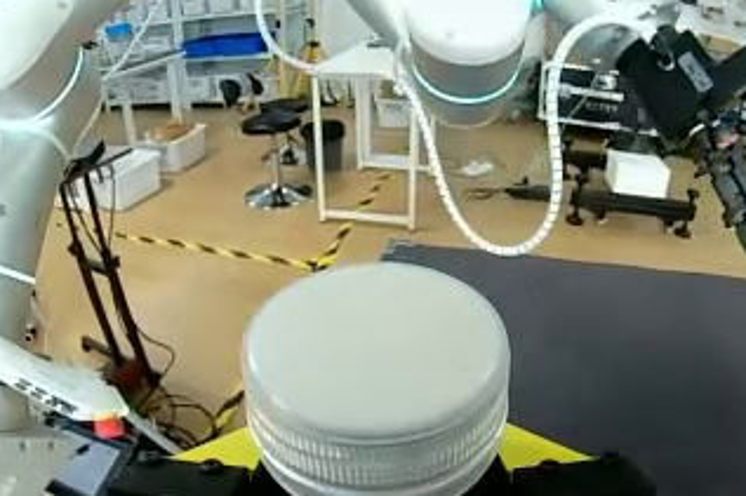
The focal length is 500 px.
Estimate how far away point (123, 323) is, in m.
1.233
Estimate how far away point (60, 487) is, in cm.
67.7
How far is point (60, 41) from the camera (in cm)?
35.8
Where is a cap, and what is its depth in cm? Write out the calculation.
Pixel: (375, 365)
Edge pixels: (248, 392), (507, 392)
Apparent span = 507 - 248 = 259 px
Real span ~ 4.1 cm
Depth = focal length * real span / apparent span = 500 * 4.1 / 259 = 7.9 cm
